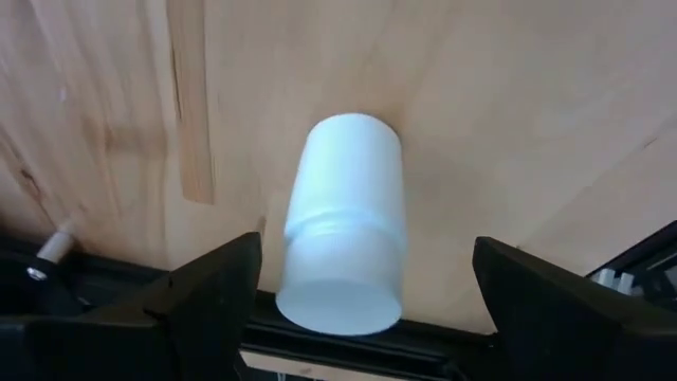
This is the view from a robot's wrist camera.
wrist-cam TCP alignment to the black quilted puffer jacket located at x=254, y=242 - Not in frame
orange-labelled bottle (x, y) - Not in this picture
